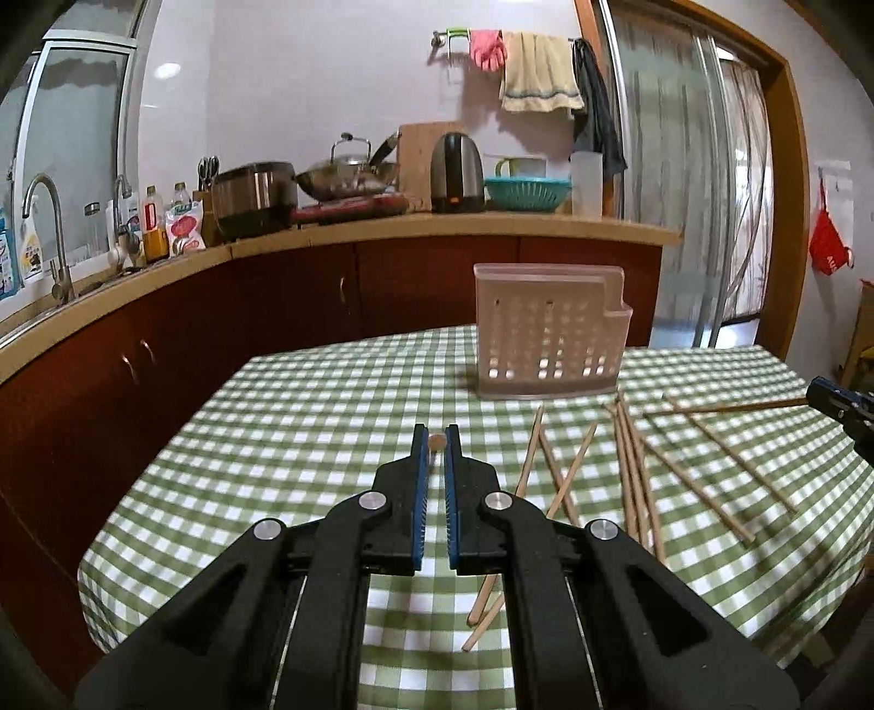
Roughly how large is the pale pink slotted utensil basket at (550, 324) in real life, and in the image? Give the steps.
True size ≈ 15.6 cm
Edges: (553, 264), (553, 396)
Size in pixels = 396 - 264 = 132 px
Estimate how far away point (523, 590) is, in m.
0.05
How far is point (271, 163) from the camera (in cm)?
80.0
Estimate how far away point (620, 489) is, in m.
0.24
